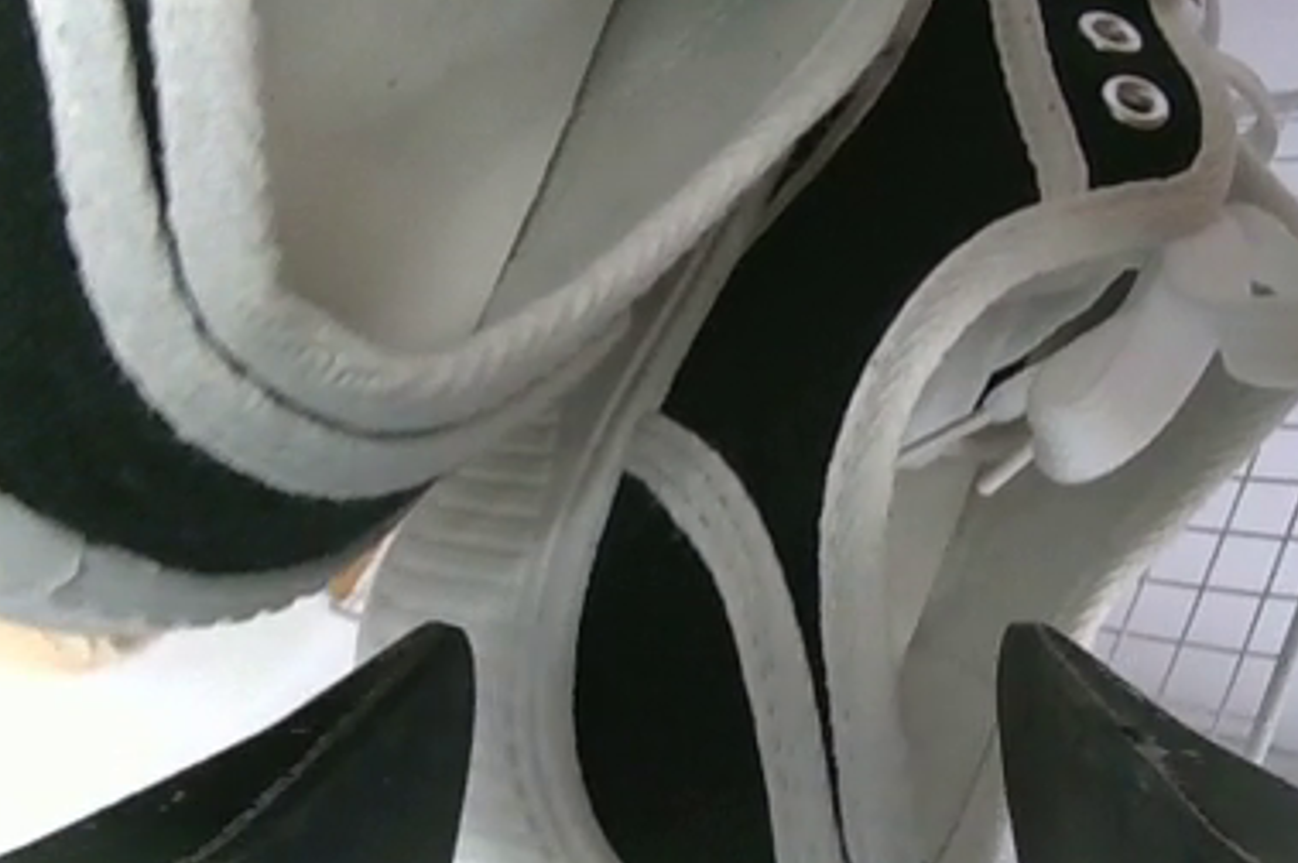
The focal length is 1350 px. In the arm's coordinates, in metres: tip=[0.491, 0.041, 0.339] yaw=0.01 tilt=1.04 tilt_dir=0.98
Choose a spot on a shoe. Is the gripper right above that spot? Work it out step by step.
Shoe: at (70, 316)
Where the gripper would land: (733, 656)
Error right in the image ≈ -0.068 m
Error up in the image ≈ 0.036 m
Image right, in the arm's axes = (cos(yaw), sin(yaw)) = (cos(0.01), sin(0.01)) = (1.000, 0.010)
Image up, in the arm's axes = (-sin(yaw), cos(yaw)) = (-0.010, 1.000)
Move = error right × image right + error up × image up = -0.068 × (1.000, 0.010) + 0.036 × (-0.010, 1.000) = (-0.068, 0.035) m
Goal = tip + move = (0.491, 0.041) + (-0.068, 0.035) = (0.423, 0.076) m
Distance to move = √((-0.068)² + 0.035²) = 0.076 m
Lined up (within 0.02 m)? 0.076 ≥ 0.02, so no
